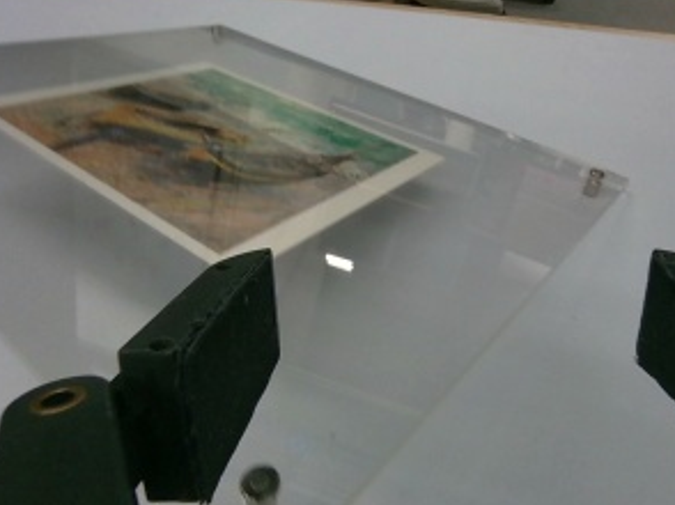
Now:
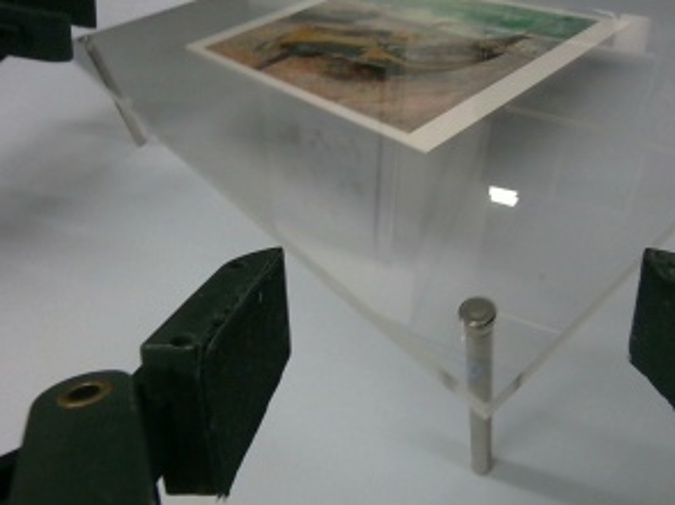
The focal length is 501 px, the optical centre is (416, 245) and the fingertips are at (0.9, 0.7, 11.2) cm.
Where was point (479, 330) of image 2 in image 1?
[259, 503]
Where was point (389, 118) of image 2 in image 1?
[200, 233]
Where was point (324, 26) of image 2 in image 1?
[147, 109]
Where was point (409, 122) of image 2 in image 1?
[221, 241]
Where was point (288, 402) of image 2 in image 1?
out of view
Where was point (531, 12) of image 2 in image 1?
[359, 132]
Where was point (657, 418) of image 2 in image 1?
out of view
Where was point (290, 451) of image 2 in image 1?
out of view
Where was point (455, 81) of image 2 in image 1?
[277, 198]
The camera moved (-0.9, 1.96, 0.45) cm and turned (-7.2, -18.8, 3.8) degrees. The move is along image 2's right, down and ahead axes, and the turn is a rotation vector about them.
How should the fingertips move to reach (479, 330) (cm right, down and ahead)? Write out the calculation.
Match in image 1: (259, 503)
Lens distortion: small
Corrected for the turn = (259, 503) rotated by (7.2, 18.8, -3.8) degrees = (446, 423)
Shift in y = 423 - 330 = 93 px
Pixels from centre = 423 - 245 = 178 px
Depth = (focal length * move down - pixels from centre * move ahead) / shift = (501 * 1.96 - 178 * 0.45) / 93 = (981.96 - 80.1) / 93 = 901.86 / 93 = 9.7 cm
Right of the camera = (x - centre x) * depth / focal length = (479 - 416) * 9.7 / 501 = 1.2 cm
Down from the camera = (y - centre y) * depth / focal length = (330 - 245) * 9.7 / 501 = 1.6 cm
From the fingertips = (right, down, depth) - fingertips = (1.2, 1.6, 9.7) - (0.9, 0.7, 11.2) = (0.3, 0.9, -1.5) cm
Would the fingertips close on that exact spot? yes
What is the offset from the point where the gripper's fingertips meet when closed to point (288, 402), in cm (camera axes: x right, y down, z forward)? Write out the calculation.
Match in image 1: out of view, so can't triangulate
Estimated depth ~ 17.6 cm
Right of the camera = (x - centre x) * depth / focal length = (288 - 416) * 17.6 / 501 = -4.5 cm
Down from the camera = (y - centre y) * depth / focal length = (402 - 245) * 17.6 / 501 = 5.5 cm
From the fingertips = (right, down, depth) - fingertips = (-4.5, 5.5, 17.6) - (0.9, 0.7, 11.2) = (-5.4, 4.8, 6.4) cm
Would the fingertips close on that exact spot? no
